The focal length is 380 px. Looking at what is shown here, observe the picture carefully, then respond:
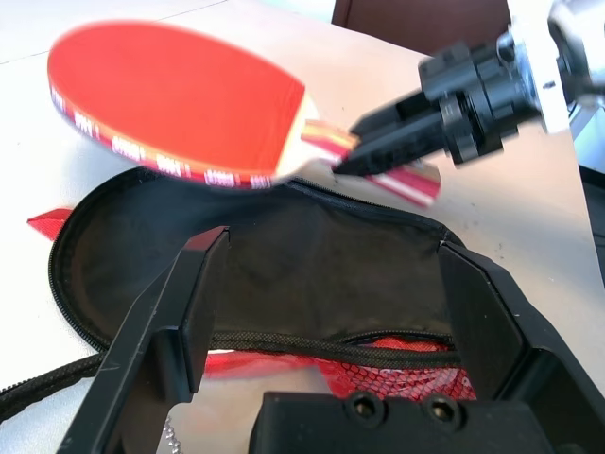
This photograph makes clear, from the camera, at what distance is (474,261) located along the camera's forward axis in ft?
0.34

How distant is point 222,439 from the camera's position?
0.17 meters

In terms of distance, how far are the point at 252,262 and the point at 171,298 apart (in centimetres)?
16.0

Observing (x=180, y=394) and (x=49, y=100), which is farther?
(x=49, y=100)

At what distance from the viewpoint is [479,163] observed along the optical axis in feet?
1.30

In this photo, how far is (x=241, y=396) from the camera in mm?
191

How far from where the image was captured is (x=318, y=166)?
34.2cm

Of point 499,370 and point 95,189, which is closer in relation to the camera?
point 499,370

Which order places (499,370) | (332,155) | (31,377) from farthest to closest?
(332,155)
(31,377)
(499,370)

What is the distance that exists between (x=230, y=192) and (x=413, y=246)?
5.68 inches

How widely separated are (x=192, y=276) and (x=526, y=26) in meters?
0.20

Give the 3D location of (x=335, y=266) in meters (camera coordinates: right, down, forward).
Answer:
(0.022, 0.025, 0.255)

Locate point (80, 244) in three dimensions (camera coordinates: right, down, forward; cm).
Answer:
(-14.0, 1.0, 23.4)

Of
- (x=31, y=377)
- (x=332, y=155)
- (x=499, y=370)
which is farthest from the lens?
(x=332, y=155)

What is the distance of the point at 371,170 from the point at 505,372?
0.588ft

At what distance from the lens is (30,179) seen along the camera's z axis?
0.882 feet

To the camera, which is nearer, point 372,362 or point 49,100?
point 372,362

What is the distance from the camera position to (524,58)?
190 millimetres

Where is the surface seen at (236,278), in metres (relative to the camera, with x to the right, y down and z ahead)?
(-0.042, 0.031, 0.234)

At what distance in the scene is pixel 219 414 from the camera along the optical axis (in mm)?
183

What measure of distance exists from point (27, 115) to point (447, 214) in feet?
1.22

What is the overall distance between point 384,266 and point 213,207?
130 millimetres

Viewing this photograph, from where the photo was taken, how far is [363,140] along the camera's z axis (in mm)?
250
